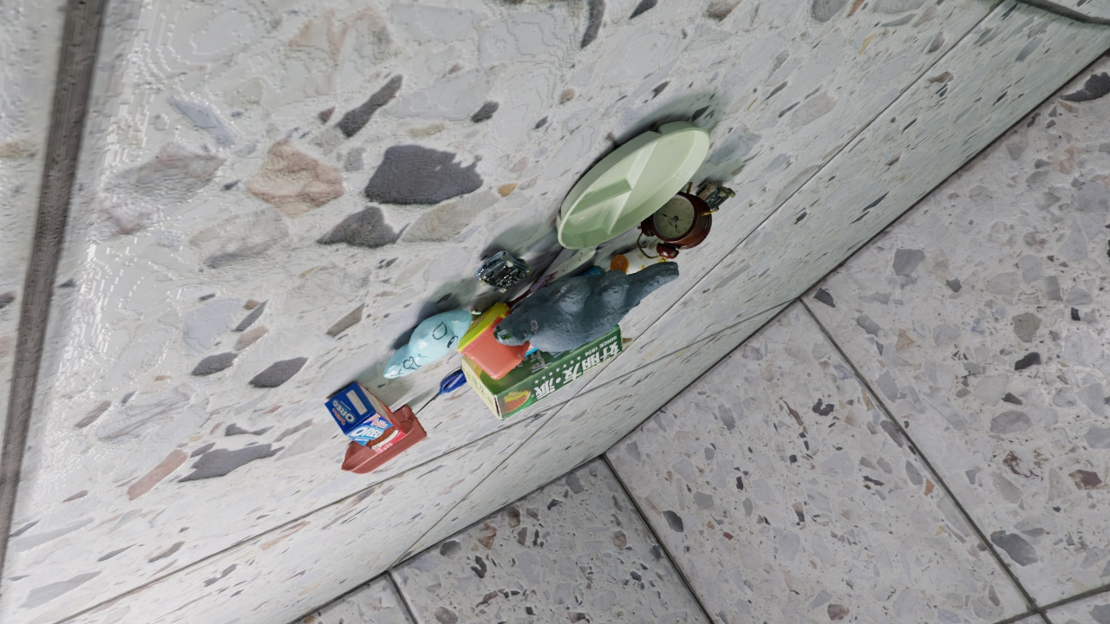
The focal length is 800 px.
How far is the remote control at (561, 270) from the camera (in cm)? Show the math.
Edge pixels: (528, 289), (597, 248)
Physical span across the line of sight ≈ 11.5 cm
Apparent span = √((597 − 528)² + (289 − 248)²) = 80 px
Distance = focal length × physical span ÷ apparent span = 800 × 11.5 ÷ 80 = 115.0 cm
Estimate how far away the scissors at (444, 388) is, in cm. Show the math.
Edge pixels: (415, 412), (466, 379)
Physical span across the line of sight ≈ 10.5 cm
Apparent span = √((466 − 415)² + (412 − 379)²) = 61 px
Distance = focal length × physical span ÷ apparent span = 800 × 10.5 ÷ 61 = 137.7 cm
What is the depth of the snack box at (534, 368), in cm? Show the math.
Edge pixels: (467, 383), (623, 348)
Physical span across the line of sight ≈ 25.6 cm
Apparent span = √((623 − 467)² + (383 − 348)²) = 160 px
Distance = focal length × physical span ÷ apparent span = 800 × 25.6 ÷ 160 = 128.0 cm
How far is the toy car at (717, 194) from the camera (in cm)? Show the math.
Edge pixels: (703, 181), (723, 202)
Physical span across the line of sight ≈ 4.5 cm
Apparent span = √((723 − 703)² + (202 − 181)²) = 29 px
Distance = focal length × physical span ÷ apparent span = 800 × 4.5 ÷ 29 = 124.1 cm
